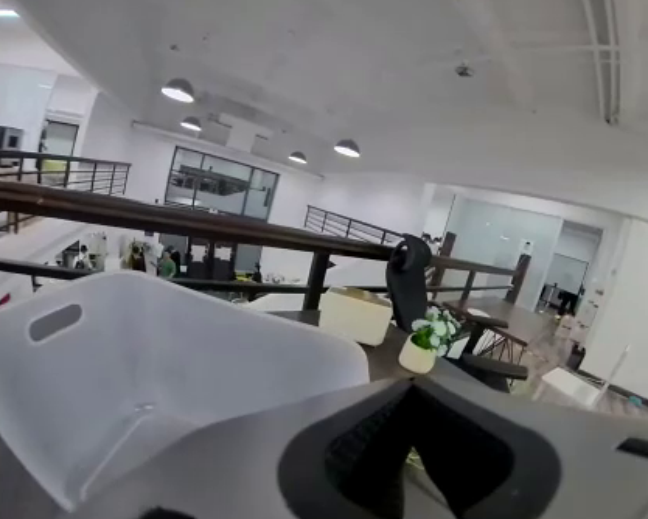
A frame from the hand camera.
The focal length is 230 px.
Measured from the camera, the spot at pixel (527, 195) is 2.38m away.
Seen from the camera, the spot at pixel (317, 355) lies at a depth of 0.28m.
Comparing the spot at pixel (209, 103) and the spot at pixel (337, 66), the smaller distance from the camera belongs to the spot at pixel (337, 66).
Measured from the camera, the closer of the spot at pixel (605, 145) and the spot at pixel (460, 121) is the spot at pixel (605, 145).
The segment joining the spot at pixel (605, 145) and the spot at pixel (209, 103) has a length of 7.06m.
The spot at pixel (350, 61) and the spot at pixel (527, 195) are 3.19m apart.
